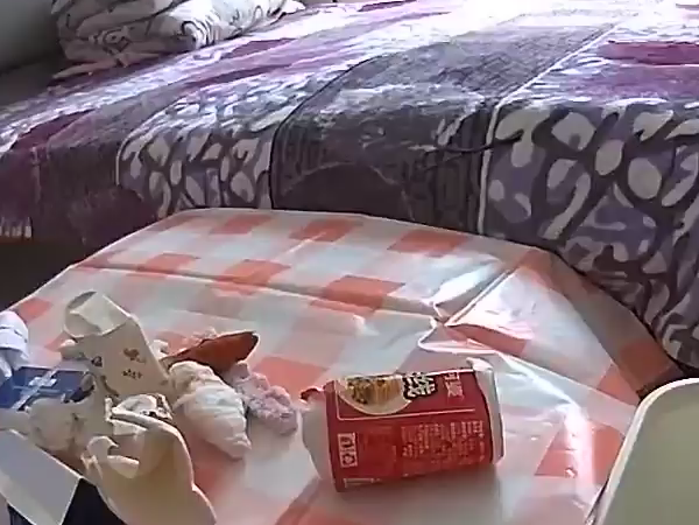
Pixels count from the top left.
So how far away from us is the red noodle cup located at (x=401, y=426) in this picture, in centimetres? 35.5 centimetres from the camera.
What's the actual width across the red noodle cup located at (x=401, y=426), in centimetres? That'd be about 5.4 centimetres.
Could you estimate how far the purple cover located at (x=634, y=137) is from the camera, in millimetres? Maybe 602 millimetres.
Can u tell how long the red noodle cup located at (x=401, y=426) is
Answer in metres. It's about 0.100 metres long.
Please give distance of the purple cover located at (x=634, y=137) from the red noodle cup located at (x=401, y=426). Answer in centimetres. Roughly 38.3 centimetres in a straight line.
